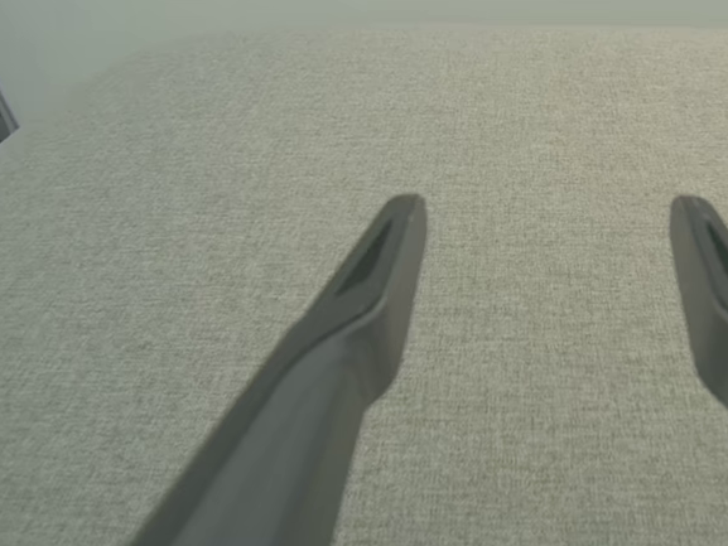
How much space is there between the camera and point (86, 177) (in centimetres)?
33.6

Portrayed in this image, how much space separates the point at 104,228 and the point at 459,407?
18.1cm

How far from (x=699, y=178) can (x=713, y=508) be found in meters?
0.145

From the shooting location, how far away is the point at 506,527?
173 millimetres

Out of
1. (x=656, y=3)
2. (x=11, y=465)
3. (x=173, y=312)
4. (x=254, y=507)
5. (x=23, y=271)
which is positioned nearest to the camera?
(x=254, y=507)

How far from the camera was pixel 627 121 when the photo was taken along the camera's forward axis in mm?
284

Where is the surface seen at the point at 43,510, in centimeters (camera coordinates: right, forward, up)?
(-8.7, 20.9, -6.6)

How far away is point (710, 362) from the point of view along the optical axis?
0.251 ft

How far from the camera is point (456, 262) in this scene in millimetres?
239

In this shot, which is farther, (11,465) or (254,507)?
(11,465)

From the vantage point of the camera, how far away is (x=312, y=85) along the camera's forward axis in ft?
1.204

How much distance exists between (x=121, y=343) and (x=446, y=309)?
0.113 meters

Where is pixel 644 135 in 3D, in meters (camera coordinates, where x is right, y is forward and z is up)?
(0.135, 0.274, 0.066)

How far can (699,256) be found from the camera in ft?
0.262

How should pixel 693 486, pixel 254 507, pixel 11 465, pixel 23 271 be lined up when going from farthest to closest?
pixel 23 271 > pixel 11 465 > pixel 693 486 > pixel 254 507

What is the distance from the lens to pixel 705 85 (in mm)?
301

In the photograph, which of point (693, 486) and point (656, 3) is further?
point (656, 3)

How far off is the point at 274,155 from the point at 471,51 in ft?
0.495

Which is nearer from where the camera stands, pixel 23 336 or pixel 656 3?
pixel 23 336

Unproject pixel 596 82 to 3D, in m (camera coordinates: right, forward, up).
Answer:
(0.129, 0.319, 0.107)

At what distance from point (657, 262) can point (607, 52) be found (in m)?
0.197

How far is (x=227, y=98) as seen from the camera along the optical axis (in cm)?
37.2

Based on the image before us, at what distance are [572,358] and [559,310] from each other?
2.0cm
